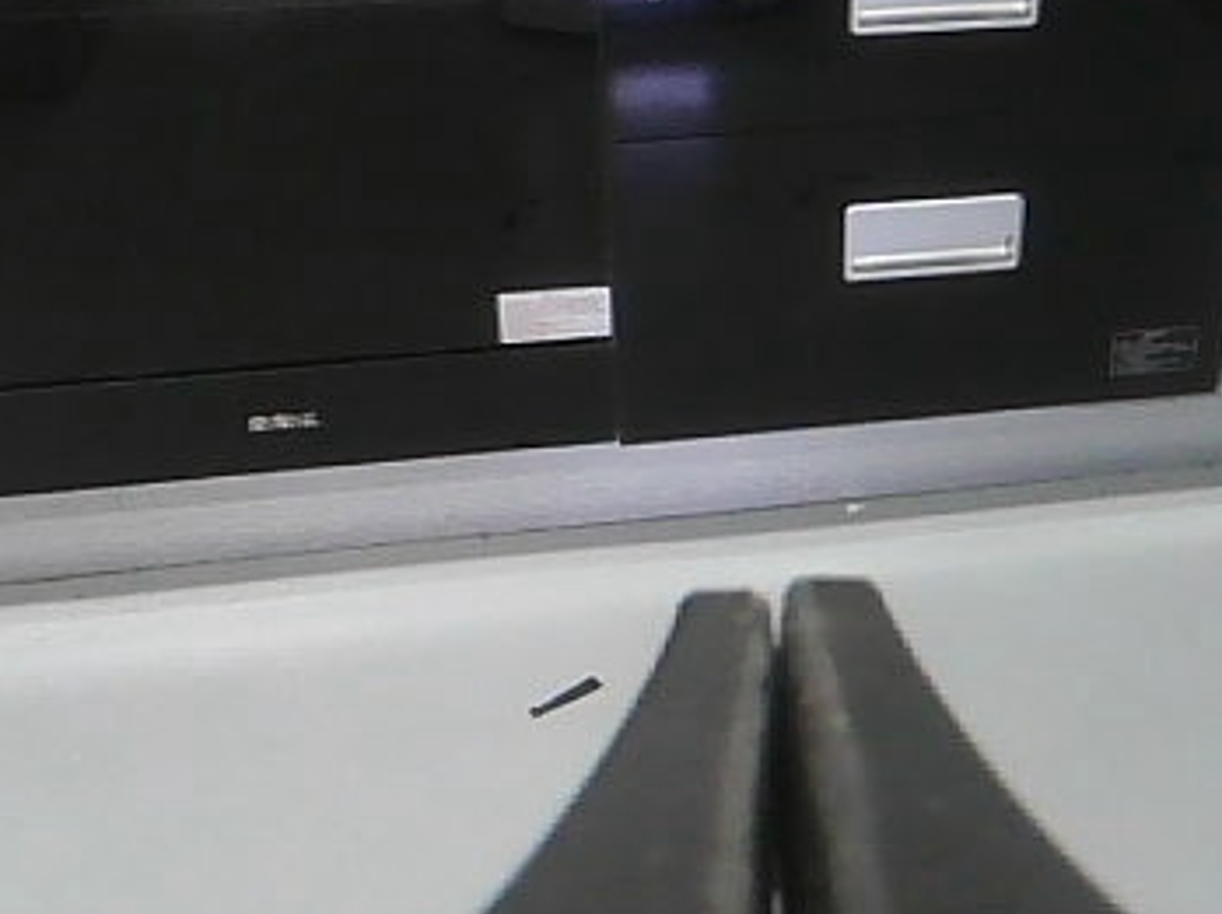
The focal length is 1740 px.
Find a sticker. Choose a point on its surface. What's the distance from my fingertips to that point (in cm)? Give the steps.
Where the fingertips would meet: pixel (772, 704), depth: about 12.0 cm
Sticker: pixel (554, 313), depth: about 153.1 cm
Forward = object depth - fingertip depth = 153.1 - 12.0 = 141.1 cm
Right of the fingertips: about -18.8 cm
Down from the fingertips: about 1.0 cm
Distance = sqrt(forward^2 + right^2 + down^2) = sqrt(141.1^2 + (-18.8)^2 + 1.0^2) = 142.4 cm
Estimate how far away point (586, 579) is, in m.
1.59
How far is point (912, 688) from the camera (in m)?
0.10
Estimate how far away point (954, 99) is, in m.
1.50
